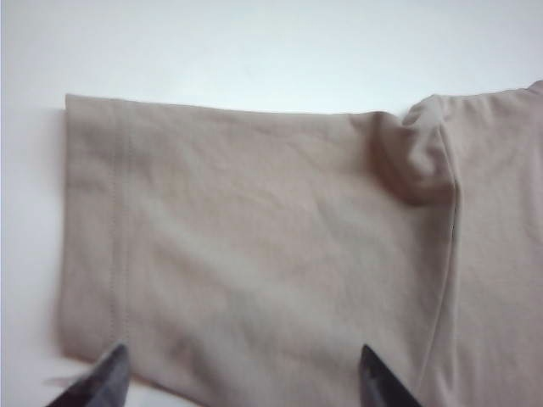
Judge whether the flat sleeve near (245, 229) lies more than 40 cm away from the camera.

No

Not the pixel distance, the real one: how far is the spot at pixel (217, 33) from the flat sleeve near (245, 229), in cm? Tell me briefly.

11.7 cm or so.

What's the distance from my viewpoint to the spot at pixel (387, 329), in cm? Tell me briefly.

Depth: 21.9 cm.

